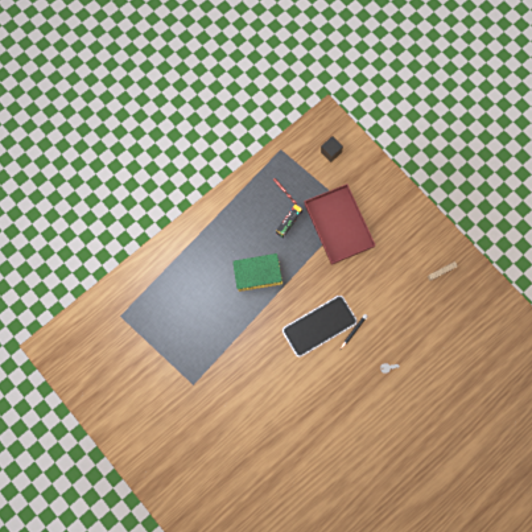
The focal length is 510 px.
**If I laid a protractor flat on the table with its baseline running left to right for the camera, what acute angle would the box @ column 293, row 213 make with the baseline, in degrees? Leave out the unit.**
54

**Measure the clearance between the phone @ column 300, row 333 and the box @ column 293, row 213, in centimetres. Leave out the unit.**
16.9

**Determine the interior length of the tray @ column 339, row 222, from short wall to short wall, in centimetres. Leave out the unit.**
14.7

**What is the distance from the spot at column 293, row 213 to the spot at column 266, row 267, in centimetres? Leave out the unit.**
13.4

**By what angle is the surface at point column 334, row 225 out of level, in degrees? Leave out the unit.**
0

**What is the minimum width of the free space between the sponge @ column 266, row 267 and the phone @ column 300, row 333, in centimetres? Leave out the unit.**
8.3

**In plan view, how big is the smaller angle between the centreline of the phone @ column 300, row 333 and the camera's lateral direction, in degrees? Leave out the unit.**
30

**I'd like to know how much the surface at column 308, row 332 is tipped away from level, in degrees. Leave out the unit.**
0

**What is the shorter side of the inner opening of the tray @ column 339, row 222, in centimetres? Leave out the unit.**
9.9

